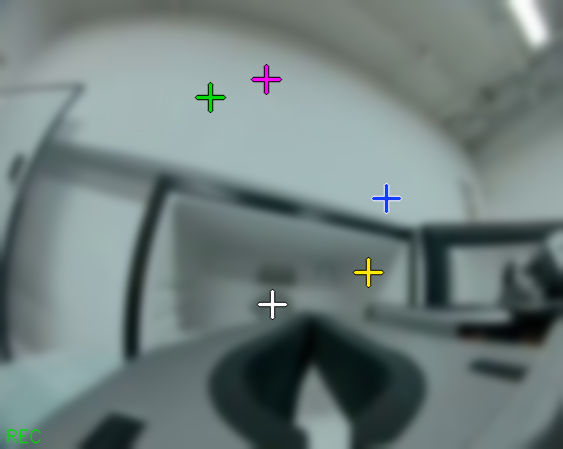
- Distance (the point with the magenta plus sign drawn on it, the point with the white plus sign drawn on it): 1133 mm
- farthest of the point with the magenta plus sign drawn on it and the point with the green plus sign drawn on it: The point with the magenta plus sign drawn on it
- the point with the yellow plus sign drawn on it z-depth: 334 mm
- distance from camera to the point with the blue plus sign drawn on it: 850 mm
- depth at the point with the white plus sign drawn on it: 374 mm
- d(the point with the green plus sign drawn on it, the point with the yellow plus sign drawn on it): 999 mm
